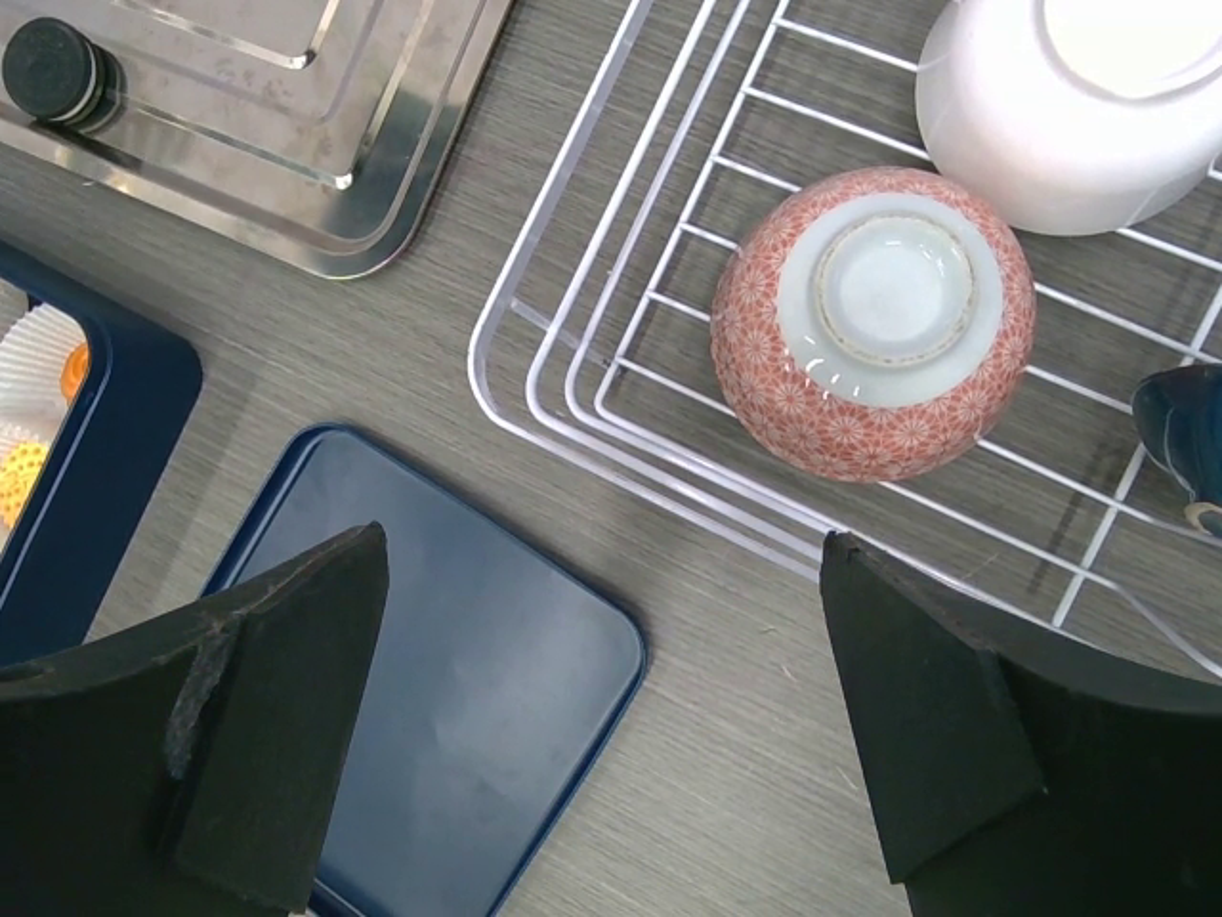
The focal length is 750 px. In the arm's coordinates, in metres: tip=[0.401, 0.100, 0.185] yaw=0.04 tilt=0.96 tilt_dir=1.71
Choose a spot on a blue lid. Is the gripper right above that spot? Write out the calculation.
Blue lid: at (506, 669)
Spot straight below the gripper: (661, 532)
Gap right in the picture ≈ -0.066 m
Gap up in the picture ≈ -0.059 m
Picture right, in the arm's axes = (cos(yaw), sin(yaw)) = (cos(0.04), sin(0.04)) = (0.999, 0.040)
Picture up, in the arm's axes = (-sin(yaw), cos(yaw)) = (-0.040, 0.999)
Move = gap right * picture right + gap up * picture up = -0.066 * (0.999, 0.040) + (-0.059) * (-0.040, 0.999) = (-0.064, -0.062) m
Target = tip + move = (0.401, 0.100) + (-0.064, -0.062) = (0.337, 0.038) m
Length of the move = sqrt((-0.064)^2 + (-0.062)^2) = 0.089 m
Lined up (within 0.02 m)? 0.089 >= 0.02, so no
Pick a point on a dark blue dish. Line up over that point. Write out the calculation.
Dark blue dish: at (1177, 402)
Spot straight below the gripper: (661, 532)
Gap right in the picture ≈ 0.152 m
Gap up in the picture ≈ 0.038 m
Picture right, in the arm's axes = (cos(yaw), sin(yaw)) = (cos(0.04), sin(0.04)) = (0.999, 0.040)
Picture up, in the arm's axes = (-sin(yaw), cos(yaw)) = (-0.040, 0.999)
Move = gap right * picture right + gap up * picture up = 0.152 * (0.999, 0.040) + 0.038 * (-0.040, 0.999) = (0.150, 0.044) m
Target = tip + move = (0.401, 0.100) + (0.150, 0.044) = (0.551, 0.144) m
Length of the move = sqrt(0.150^2 + 0.044^2) = 0.156 m
Lined up already (within 0.02 m)? 0.156 >= 0.02, so no
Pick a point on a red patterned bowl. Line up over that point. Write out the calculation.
Red patterned bowl: at (875, 304)
Spot straight below the gripper: (661, 532)
Gap right in the picture ≈ 0.073 m
Gap up in the picture ≈ 0.072 m
Picture right, in the arm's axes = (cos(yaw), sin(yaw)) = (cos(0.04), sin(0.04)) = (0.999, 0.040)
Picture up, in the arm's axes = (-sin(yaw), cos(yaw)) = (-0.040, 0.999)
Move = gap right * picture right + gap up * picture up = 0.073 * (0.999, 0.040) + 0.072 * (-0.040, 0.999) = (0.070, 0.075) m
Target = tip + move = (0.401, 0.100) + (0.070, 0.075) = (0.471, 0.175) m
Length of the move = sqrt(0.070^2 + 0.075^2) = 0.103 m
Lined up already (within 0.02 m)? 0.103 >= 0.02, so no
